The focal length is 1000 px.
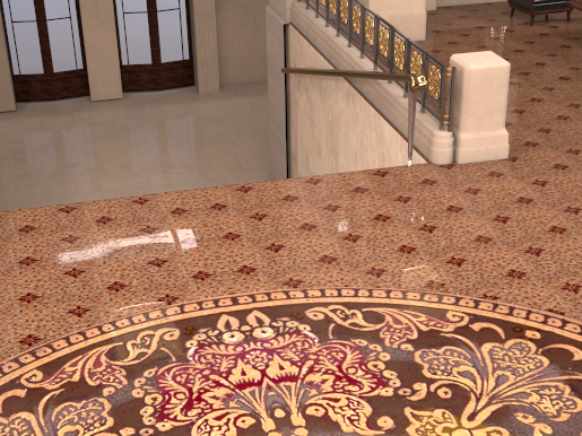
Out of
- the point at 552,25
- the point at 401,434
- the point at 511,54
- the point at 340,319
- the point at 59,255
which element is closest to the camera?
the point at 401,434

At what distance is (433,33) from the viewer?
39.7 ft

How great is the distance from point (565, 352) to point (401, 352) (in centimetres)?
94

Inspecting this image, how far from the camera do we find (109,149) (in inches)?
679

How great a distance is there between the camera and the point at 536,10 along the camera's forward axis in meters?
12.2

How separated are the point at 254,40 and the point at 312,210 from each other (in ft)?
43.5

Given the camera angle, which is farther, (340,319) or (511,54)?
(511,54)

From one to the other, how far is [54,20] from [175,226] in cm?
1284

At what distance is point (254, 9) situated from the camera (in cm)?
2006

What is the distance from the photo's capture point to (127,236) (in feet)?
23.7

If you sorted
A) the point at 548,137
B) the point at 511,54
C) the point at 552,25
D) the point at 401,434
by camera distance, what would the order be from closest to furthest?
the point at 401,434
the point at 548,137
the point at 511,54
the point at 552,25

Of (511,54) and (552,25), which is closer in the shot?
(511,54)

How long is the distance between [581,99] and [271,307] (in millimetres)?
4868

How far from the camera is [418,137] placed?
28.3 ft

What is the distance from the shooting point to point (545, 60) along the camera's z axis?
36.1ft

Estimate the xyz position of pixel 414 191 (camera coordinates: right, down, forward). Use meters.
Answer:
(0.96, -0.20, 7.85)

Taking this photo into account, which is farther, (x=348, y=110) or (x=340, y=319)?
(x=348, y=110)

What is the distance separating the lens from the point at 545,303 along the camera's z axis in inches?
245

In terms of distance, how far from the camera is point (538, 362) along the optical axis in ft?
18.5

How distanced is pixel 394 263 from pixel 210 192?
1.85 metres

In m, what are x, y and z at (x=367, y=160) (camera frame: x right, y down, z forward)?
(0.76, -0.56, 10.04)

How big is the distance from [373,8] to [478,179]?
409 cm

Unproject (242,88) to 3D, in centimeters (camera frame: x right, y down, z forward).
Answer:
(-98, -257, 2019)
